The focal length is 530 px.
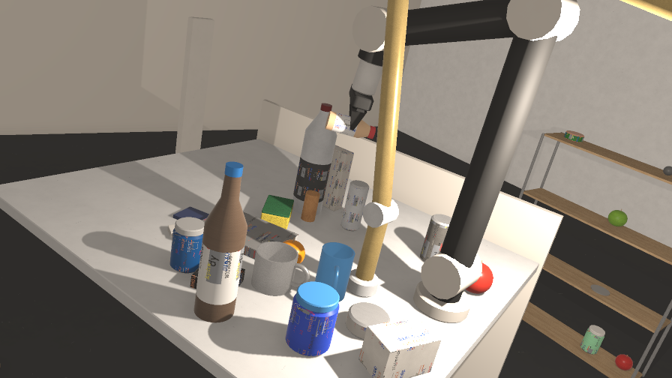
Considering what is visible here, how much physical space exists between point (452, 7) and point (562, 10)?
218 millimetres

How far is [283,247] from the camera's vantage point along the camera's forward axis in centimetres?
114.0

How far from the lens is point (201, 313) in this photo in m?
0.97

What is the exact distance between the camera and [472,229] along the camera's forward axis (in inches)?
42.02

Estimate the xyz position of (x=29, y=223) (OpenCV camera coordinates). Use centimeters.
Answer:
(-68.1, 7.6, 116.8)

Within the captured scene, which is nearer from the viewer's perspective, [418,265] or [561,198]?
[418,265]

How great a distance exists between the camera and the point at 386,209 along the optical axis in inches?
42.71

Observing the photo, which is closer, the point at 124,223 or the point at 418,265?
the point at 124,223

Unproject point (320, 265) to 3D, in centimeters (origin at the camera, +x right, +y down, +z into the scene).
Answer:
(-3.2, 16.1, 109.8)

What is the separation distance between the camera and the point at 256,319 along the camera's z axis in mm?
1008

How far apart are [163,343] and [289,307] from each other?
3.724 ft

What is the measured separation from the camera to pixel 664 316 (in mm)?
2165

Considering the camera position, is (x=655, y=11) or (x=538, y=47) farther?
(x=538, y=47)

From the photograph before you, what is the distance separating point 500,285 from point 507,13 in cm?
69.5

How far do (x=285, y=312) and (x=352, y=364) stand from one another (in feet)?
0.58

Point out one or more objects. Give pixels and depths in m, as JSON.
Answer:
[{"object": "mug", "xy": [276, 272], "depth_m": 1.067}, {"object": "jar", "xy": [313, 319], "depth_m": 0.904}, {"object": "sponge", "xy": [277, 211], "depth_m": 1.372}]

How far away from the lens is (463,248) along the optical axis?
1085 mm

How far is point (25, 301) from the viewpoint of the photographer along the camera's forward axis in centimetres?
205.2
